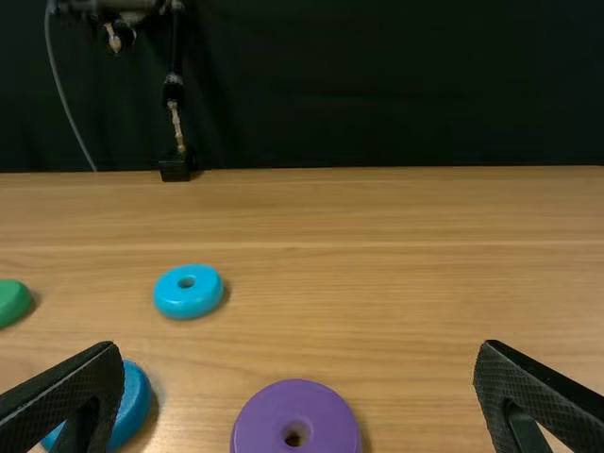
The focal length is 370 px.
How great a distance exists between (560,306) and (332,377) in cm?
21.7

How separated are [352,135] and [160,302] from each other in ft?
1.620

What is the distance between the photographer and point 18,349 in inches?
11.90

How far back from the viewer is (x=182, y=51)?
0.633m

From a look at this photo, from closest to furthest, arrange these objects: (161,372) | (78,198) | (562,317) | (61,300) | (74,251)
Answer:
(161,372) → (562,317) → (61,300) → (74,251) → (78,198)

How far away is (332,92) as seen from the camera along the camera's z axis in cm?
65.3

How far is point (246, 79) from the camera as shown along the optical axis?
0.655 metres

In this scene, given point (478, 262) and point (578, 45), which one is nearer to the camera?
point (478, 262)

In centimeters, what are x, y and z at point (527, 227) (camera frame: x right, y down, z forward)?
(27.7, 0.0, 43.4)

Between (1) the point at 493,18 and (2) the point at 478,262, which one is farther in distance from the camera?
(1) the point at 493,18

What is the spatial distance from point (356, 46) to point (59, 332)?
584 mm

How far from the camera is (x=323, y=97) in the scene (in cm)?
66.0

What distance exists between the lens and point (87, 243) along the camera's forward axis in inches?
17.31

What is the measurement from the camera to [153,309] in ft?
1.106

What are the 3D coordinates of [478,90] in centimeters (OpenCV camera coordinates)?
(31.5, -24.0, 62.9)

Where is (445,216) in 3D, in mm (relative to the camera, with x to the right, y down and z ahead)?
(190, -15, 464)

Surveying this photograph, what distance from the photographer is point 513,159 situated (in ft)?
2.238

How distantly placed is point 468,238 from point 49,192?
2.017 ft

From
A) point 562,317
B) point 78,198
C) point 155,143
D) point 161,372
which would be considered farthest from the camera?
point 155,143

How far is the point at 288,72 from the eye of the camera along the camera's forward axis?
0.644m

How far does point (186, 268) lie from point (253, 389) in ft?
0.467

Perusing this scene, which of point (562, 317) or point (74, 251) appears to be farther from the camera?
point (74, 251)

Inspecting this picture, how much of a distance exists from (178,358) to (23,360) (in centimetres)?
12.7
